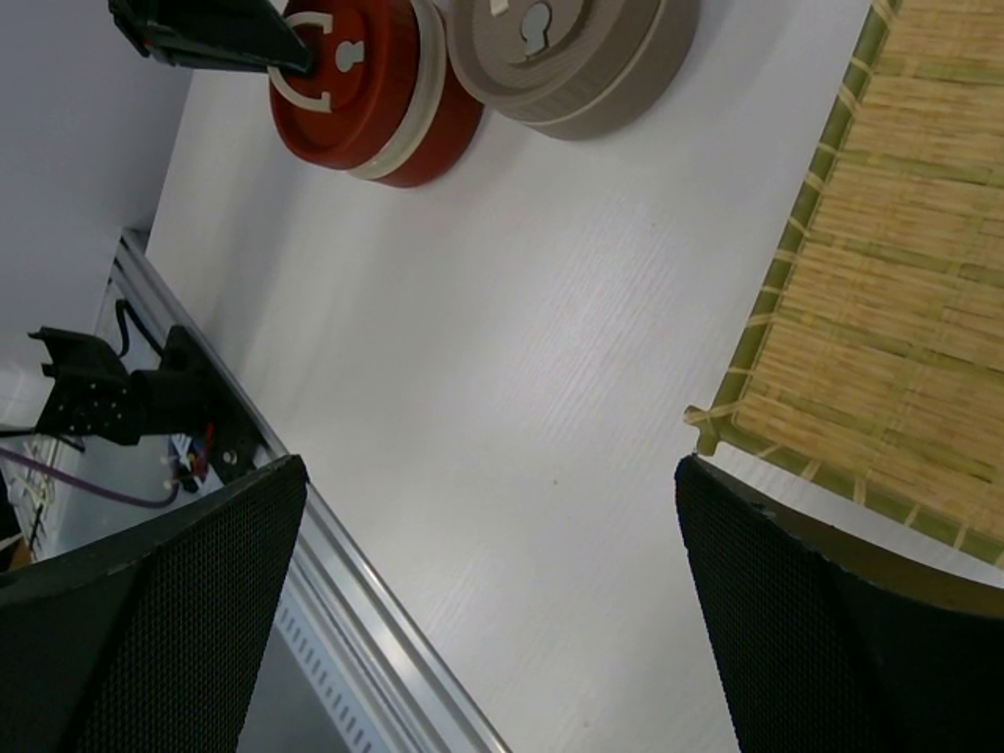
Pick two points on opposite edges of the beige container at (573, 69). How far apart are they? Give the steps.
True size ≈ 11.2 cm
Edges: (455, 69), (678, 69)
Size in the image = 678 - 455 = 223 px
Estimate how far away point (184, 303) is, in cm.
66.1
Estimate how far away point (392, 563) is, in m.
0.441
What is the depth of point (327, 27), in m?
0.357
